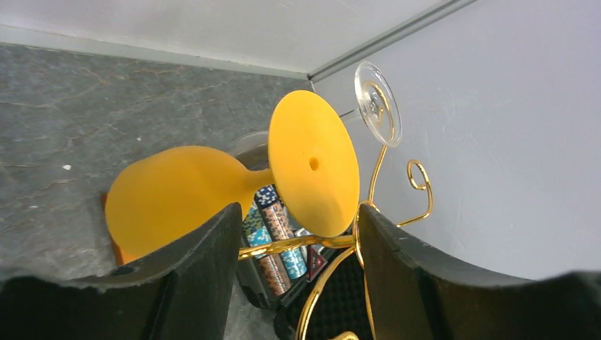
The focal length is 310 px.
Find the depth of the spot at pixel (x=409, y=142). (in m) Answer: 0.802 meters
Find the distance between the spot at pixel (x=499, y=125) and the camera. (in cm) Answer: 69.0 centimeters
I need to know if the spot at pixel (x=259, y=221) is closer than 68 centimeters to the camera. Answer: Yes
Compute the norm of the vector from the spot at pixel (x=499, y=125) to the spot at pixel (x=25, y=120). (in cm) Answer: 83.4 centimeters
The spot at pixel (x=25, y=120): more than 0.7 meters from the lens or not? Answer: No
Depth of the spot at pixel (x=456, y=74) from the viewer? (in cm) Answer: 71.8 centimeters
